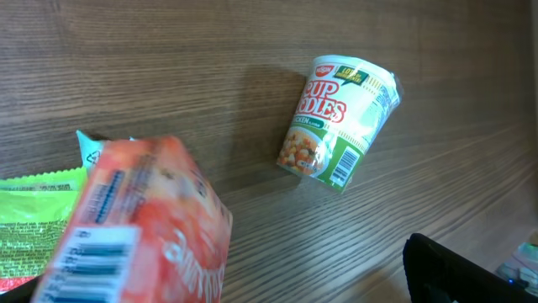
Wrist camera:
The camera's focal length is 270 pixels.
how much do we shift the wrist sideways to center the fingers on the barcode at <342, 171>
I need it in cm.

right: 6.3 centimeters

What depth does the camera see the barcode at <342, 171> at? I need it in cm.

23.4 centimeters

How much do the fingers need to go left or right to get in line with the green packet at <64, 180>? I need it in cm.

left: 12.4 centimeters

